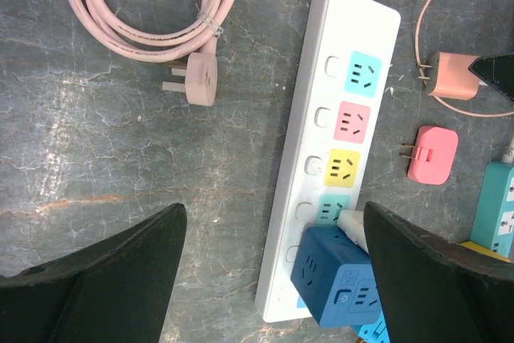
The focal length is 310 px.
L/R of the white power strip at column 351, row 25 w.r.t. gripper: Right
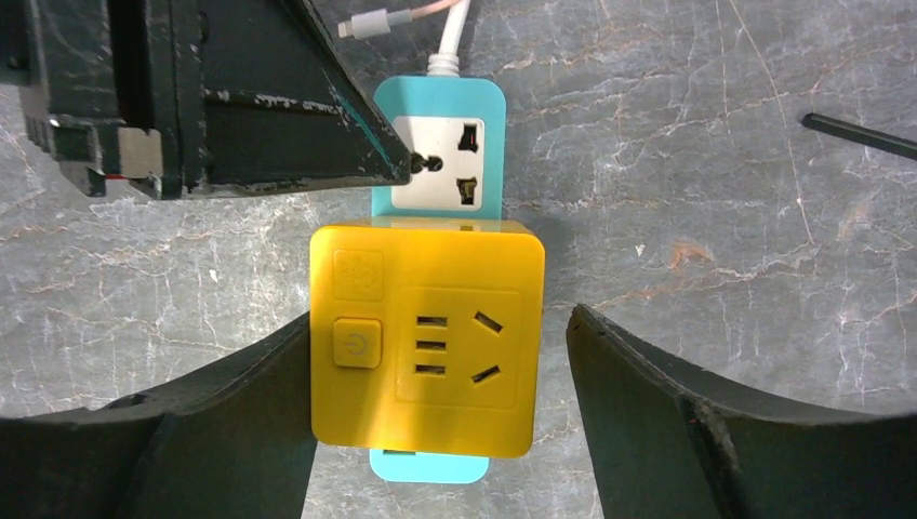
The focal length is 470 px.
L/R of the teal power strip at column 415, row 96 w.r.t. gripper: Left
